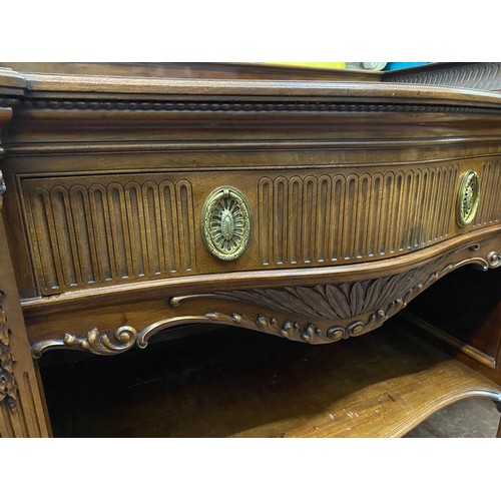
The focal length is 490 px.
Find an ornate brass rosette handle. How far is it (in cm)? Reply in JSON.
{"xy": [225, 223], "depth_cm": 66.6}
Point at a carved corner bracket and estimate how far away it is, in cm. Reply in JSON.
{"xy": [91, 342], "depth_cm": 65.3}
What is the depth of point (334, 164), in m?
0.691
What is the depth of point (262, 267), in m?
0.708
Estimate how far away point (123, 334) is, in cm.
66.6
